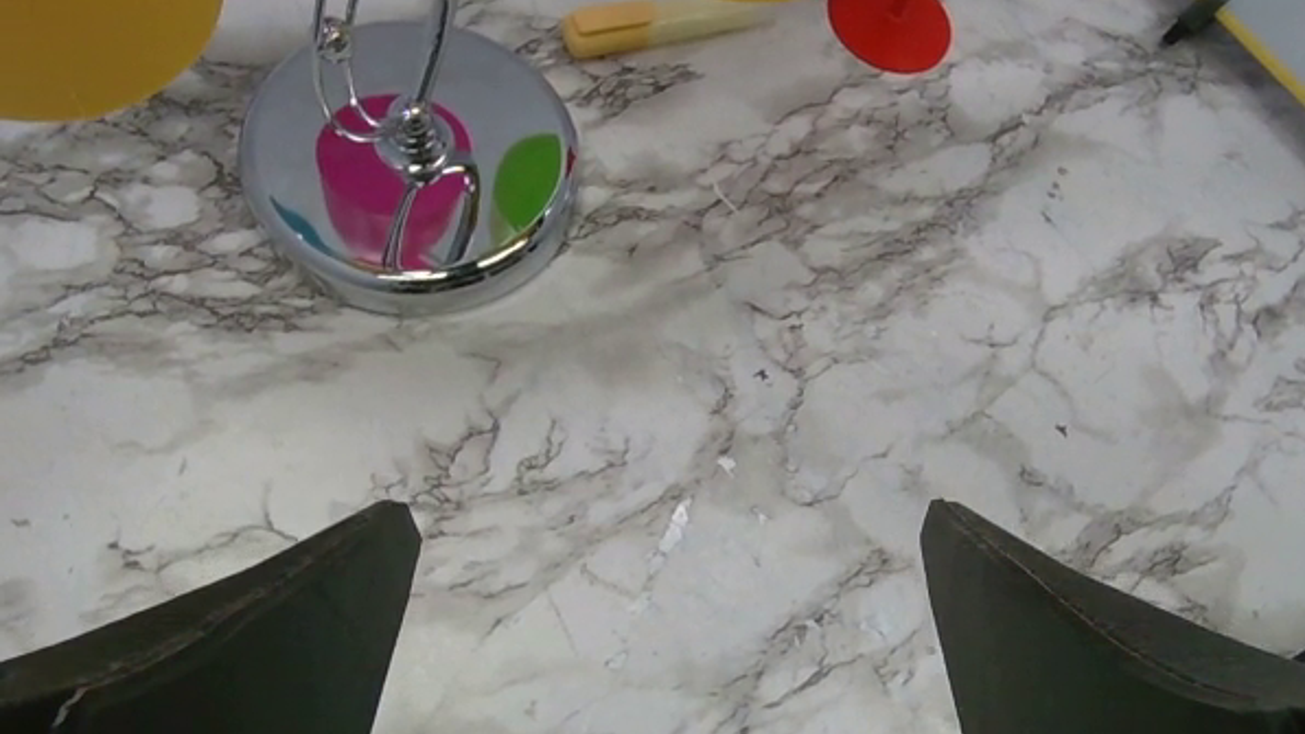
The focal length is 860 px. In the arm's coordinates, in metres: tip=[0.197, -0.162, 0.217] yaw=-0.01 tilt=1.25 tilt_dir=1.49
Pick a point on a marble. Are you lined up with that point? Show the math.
Marble: at (1038, 281)
Going straight down, the gripper lands at: (579, 647)
Gap right in the picture ≈ 0.230 m
Gap up in the picture ≈ 0.190 m
Picture right, in the arm's axes = (cos(yaw), sin(yaw)) = (cos(-0.01), sin(-0.01)) = (1.000, -0.010)
Picture up, in the arm's axes = (-sin(yaw), cos(yaw)) = (0.010, 1.000)
Move = gap right · picture right + gap up · picture up = 0.230 · (1.000, -0.010) + 0.190 · (0.010, 1.000) = (0.232, 0.188) m
Goal = tip + move = (0.197, -0.162) + (0.232, 0.188) = (0.429, 0.026) m
Distance to move = √(0.232² + 0.188²) = 0.299 m
Lined up (within 0.02 m)? 0.299 ≥ 0.02, so no
